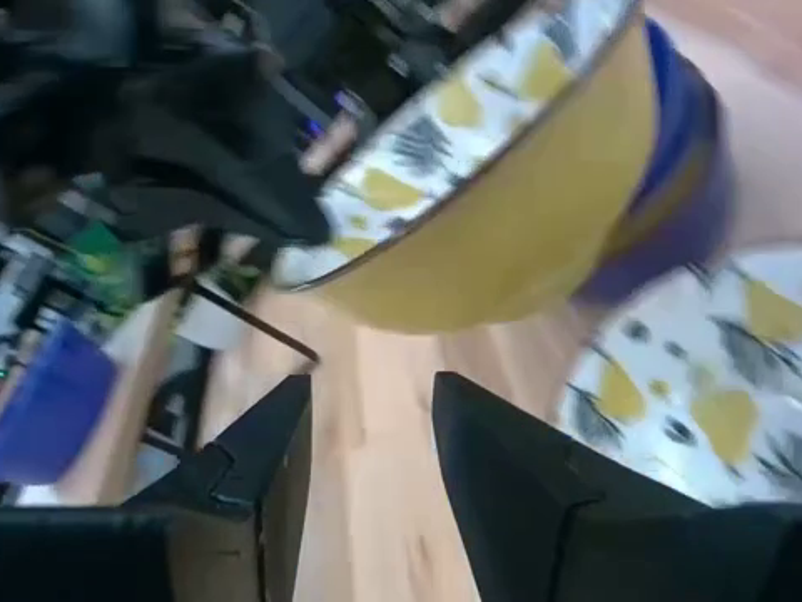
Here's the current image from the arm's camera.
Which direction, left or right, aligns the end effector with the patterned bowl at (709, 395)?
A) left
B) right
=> B) right
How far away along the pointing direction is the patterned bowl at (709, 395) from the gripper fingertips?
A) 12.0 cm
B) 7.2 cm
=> B) 7.2 cm
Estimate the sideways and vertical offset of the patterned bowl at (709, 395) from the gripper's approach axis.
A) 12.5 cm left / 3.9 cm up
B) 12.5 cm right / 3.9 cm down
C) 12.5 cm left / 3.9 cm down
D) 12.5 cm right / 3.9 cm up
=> B) 12.5 cm right / 3.9 cm down
